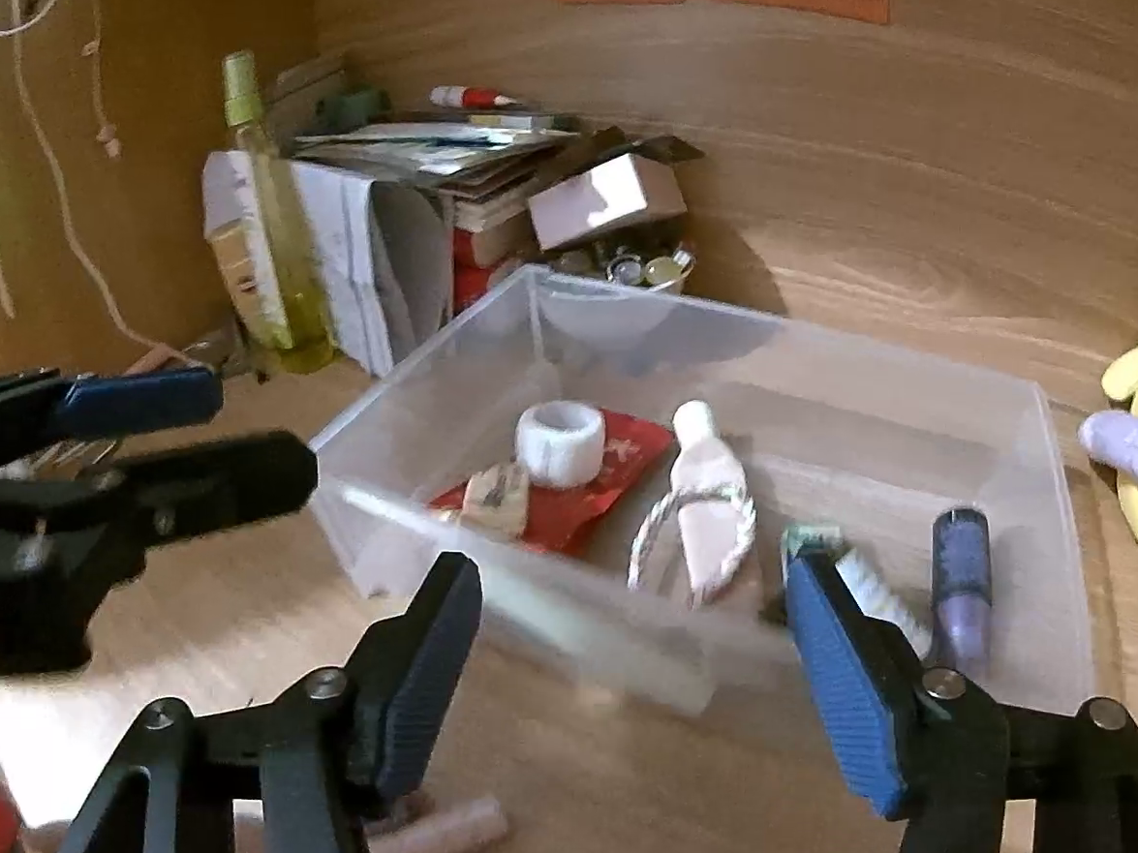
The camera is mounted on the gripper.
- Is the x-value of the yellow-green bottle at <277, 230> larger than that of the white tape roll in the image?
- no
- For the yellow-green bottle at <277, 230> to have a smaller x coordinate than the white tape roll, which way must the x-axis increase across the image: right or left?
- right
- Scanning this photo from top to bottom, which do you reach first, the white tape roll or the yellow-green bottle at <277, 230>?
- the yellow-green bottle
